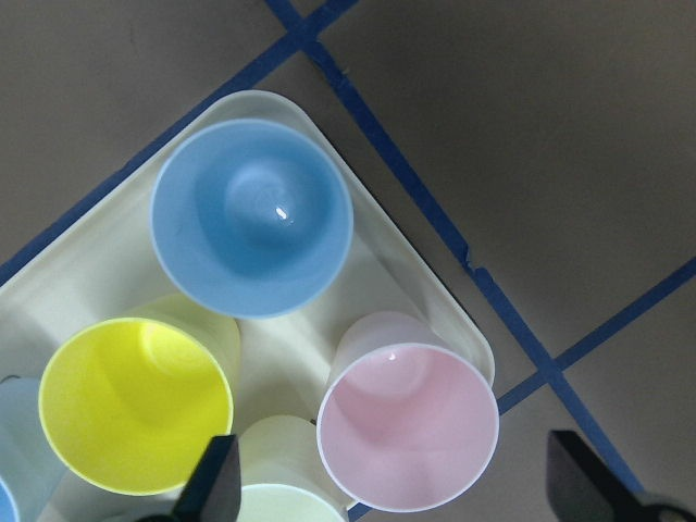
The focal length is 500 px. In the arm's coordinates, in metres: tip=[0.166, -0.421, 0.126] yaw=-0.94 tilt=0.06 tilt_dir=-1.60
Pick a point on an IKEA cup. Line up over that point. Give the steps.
IKEA cup: pixel (407, 421)
Going straight down, the gripper lands at: (363, 329)
Error right in the picture ≈ 0.022 m
Error up in the picture ≈ -0.047 m
Picture right, in the arm's axes = (cos(yaw), sin(yaw)) = (cos(-0.94), sin(-0.94)) = (0.590, -0.808)
Picture up, in the arm's axes = (-sin(yaw), cos(yaw)) = (0.808, 0.590)
Move = error right * picture right + error up * picture up = 0.022 * (0.590, -0.808) + (-0.047) * (0.808, 0.590) = (-0.025, -0.046) m
Goal = tip + move = (0.166, -0.421) + (-0.025, -0.046) = (0.141, -0.467) m
Distance to move = sqrt((-0.025)^2 + (-0.046)^2) = 0.052 m
Lined up before moving (within 0.02 m)? 0.052 >= 0.02, so no
